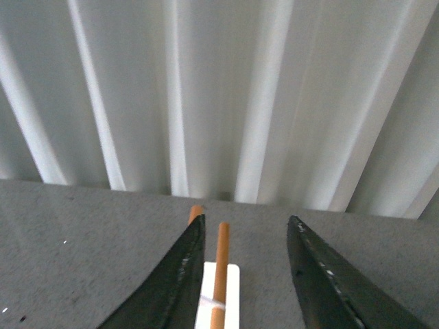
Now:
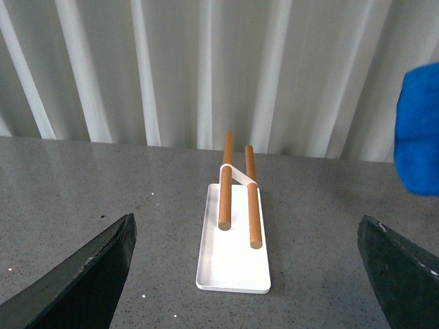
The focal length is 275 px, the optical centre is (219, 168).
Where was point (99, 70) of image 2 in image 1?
[40, 102]
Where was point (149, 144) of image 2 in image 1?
[112, 187]
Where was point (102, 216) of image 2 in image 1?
[22, 319]
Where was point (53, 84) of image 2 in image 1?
out of view
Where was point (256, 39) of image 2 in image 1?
[241, 70]
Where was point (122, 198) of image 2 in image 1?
[57, 282]
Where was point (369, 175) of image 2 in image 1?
[383, 241]
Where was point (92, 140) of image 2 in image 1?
[44, 181]
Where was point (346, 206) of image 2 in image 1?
hidden
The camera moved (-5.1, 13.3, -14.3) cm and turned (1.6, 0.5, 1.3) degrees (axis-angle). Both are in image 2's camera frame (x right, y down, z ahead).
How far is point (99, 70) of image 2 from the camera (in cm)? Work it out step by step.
In image 1: (40, 102)
Lens distortion: small
Corrected for the turn = (40, 102) rotated by (-1.6, -0.5, -1.3) degrees = (36, 114)
Parallax in x = 36 - 99 = -63 px
Pixels from centre = 36 - 219 = -183 px
Depth = (focal length · move right - pixels from centre · move ahead) / parallax = (275 · (-5.1) - (-183) · (-14.3)) / (-63) = (-1402.5 - 2616.9) / (-63) = -4019.4 / (-63) = 63.8 cm
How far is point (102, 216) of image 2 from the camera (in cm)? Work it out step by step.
In image 1: (22, 319)
Lens distortion: small
Corrected for the turn = (22, 319) rotated by (-1.6, -0.5, -1.3) degrees = (19, 335)
Parallax in y = 335 - 216 = 119 px
Pixels from centre = 335 - 168 = 167 px
Depth = (focal length · move down - pixels from centre · move ahead) / parallax = (275 · 13.3 - 167 · (-14.3)) / 119 = (3657.5 - (-2388.1)) / 119 = 6045.6 / 119 = 50.8 cm
